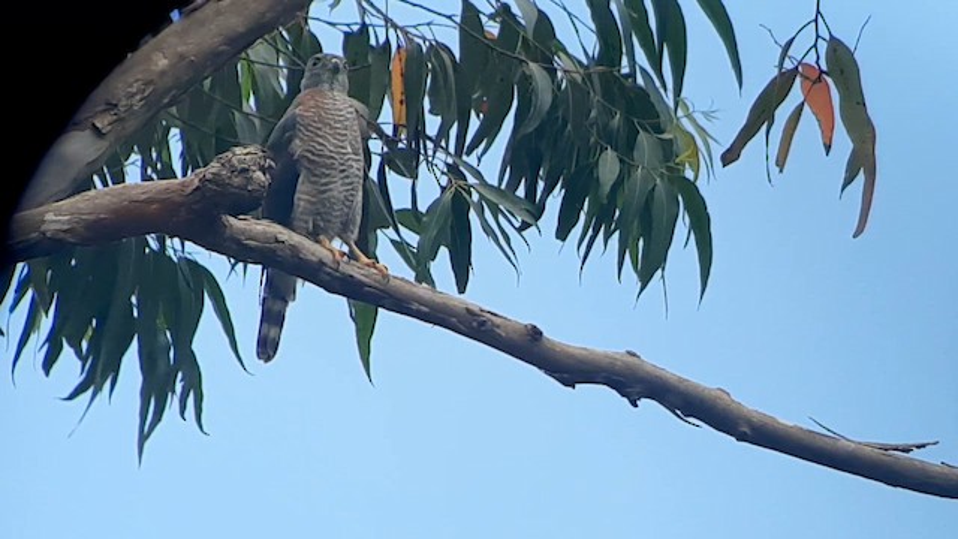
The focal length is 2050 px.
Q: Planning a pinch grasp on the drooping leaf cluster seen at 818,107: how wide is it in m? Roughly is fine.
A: About 0.2 metres.
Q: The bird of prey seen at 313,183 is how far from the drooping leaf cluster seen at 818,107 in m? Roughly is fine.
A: About 0.8 metres.
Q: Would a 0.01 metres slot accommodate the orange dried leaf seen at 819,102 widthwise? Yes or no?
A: No.
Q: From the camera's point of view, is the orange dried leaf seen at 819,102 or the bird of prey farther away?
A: The bird of prey.
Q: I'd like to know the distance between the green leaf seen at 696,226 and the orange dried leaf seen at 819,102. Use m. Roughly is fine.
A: About 0.2 metres.
